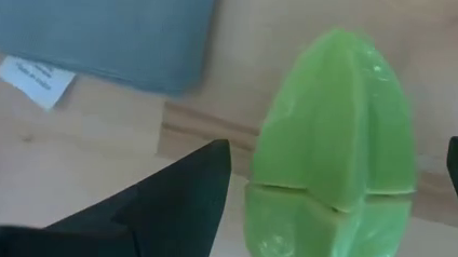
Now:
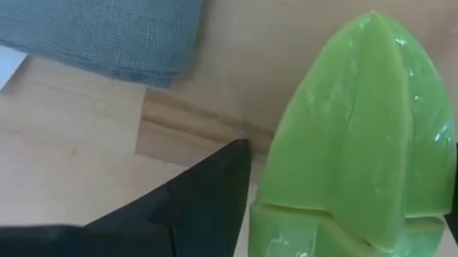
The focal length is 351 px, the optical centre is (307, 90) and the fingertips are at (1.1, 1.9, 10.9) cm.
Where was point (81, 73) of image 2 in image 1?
[115, 88]
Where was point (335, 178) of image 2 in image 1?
[312, 160]
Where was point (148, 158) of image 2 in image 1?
[166, 158]
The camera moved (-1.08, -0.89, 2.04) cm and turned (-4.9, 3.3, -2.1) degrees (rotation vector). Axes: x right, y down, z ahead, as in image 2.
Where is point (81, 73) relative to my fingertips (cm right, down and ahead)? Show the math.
In image 1: (115, 88)
Lens distortion: small
With the camera's turn undone = (115, 88) rotated by (4.9, -3.3, 2.1) degrees = (88, 50)
Disparity in y = 50 − 73 = -23 px
Pixels from centre = 50 − 90 = -40 px
Depth = (focal length × move down − pixels from centre × move ahead) / disparity = (351 × (-0.89) − (-40) × 2.04) / (-23) = (-312.39 − (-81.6)) / (-23) = -230.79 / (-23) = 10.0 cm
Right of the camera = (x − centre x) × depth / focal length = (81 − 307) × 10.0 / 351 = -6.4 cm
Down from the camera = (y − centre y) × depth / focal length = (73 − 90) × 10.0 / 351 = -0.5 cm
Offset = (right, down, depth) − fingertips = (-6.4, -0.5, 10.0) − (1.1, 1.9, 10.9) = (-7.5, -2.4, -0.9) cm
Is that point where the fingertips would close? no
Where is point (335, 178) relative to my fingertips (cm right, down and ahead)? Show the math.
In image 1: (312, 160)
Lens distortion: small
With the camera's turn undone = (312, 160) rotated by (4.9, -3.3, 2.1) degrees = (290, 129)
Disparity in y = 129 − 178 = -49 px
Pixels from centre = 129 − 90 = 39 px
Depth = (focal length × move down − pixels from centre × move ahead) / disparity = (351 × (-0.89) − 39 × 2.04) / (-49) = (-312.39 − 79.56) / (-49) = -391.95 / (-49) = 8.0 cm
Right of the camera = (x − centre x) × depth / focal length = (335 − 307) × 8.0 / 351 = 0.6 cm
Down from the camera = (y − centre y) × depth / focal length = (178 − 90) × 8.0 / 351 = 2.0 cm
Offset = (right, down, depth) − fingertips = (0.6, 2.0, 8.0) − (1.1, 1.9, 10.9) = (-0.5, 0.1, -2.9) cm
Is that point where the fingertips would close? maybe
